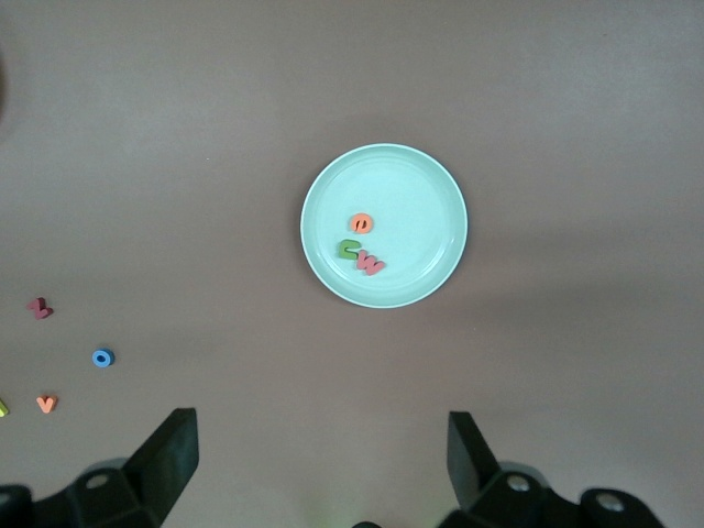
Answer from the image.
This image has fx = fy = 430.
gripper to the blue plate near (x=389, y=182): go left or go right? right
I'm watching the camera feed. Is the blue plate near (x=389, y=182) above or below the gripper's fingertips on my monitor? above
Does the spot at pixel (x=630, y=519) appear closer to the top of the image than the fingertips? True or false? false
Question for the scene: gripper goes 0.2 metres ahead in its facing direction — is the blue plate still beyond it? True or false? true
